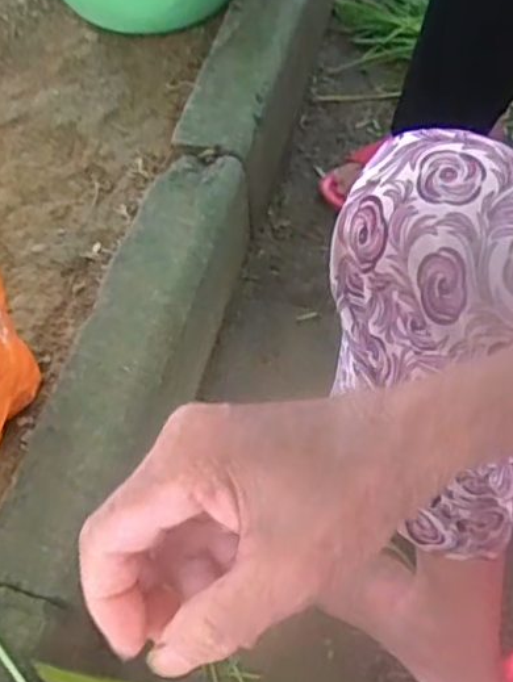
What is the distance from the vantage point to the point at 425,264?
13.73 inches

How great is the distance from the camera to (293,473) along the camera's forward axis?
9.15 inches

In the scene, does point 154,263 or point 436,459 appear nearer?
point 436,459

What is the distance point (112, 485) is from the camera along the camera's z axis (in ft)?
2.127

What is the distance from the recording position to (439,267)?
344 mm

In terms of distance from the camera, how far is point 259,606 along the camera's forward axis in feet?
0.738

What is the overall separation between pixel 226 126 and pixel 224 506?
726mm

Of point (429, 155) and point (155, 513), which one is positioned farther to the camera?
point (429, 155)

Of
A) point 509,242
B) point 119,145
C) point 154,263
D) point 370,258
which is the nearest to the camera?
point 509,242

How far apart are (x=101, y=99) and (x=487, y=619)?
78.8 centimetres

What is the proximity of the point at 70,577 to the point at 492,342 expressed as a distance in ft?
1.344

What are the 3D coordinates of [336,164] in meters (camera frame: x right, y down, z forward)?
(0.113, -0.248, 1.079)

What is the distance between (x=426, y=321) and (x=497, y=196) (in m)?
0.064

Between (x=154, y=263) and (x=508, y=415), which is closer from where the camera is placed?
(x=508, y=415)

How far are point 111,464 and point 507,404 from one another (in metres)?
0.464

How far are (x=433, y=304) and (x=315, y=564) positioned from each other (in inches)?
6.50

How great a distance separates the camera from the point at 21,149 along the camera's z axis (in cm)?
95.0

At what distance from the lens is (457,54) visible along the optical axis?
3.081 ft

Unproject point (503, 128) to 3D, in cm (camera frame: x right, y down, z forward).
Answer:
(37.0, -31.9, 114.3)

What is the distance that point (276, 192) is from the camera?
41.05 inches

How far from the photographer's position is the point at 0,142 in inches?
37.84

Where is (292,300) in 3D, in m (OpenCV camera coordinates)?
(0.045, -0.049, 0.931)

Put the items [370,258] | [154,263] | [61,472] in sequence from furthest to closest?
1. [154,263]
2. [61,472]
3. [370,258]
